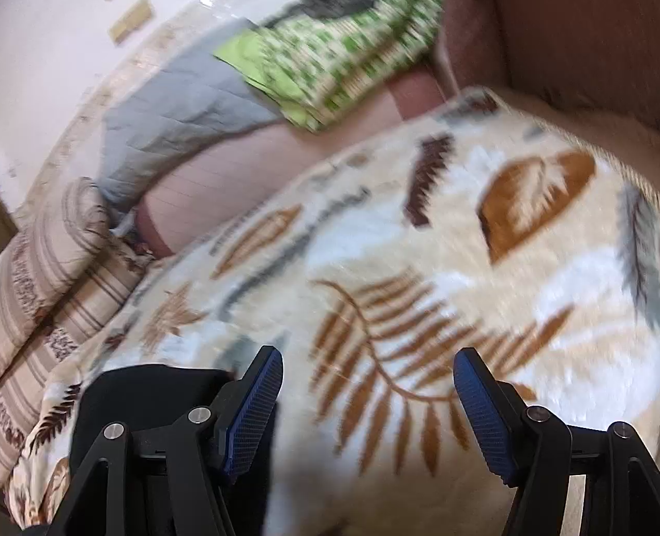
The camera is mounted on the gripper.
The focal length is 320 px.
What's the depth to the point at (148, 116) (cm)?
62.0 centimetres
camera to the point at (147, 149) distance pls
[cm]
61.3 centimetres
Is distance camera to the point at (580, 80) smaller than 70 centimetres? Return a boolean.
true
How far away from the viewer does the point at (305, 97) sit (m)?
0.495 metres
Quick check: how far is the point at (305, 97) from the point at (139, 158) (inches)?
16.9 inches
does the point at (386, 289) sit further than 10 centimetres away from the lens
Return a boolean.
true
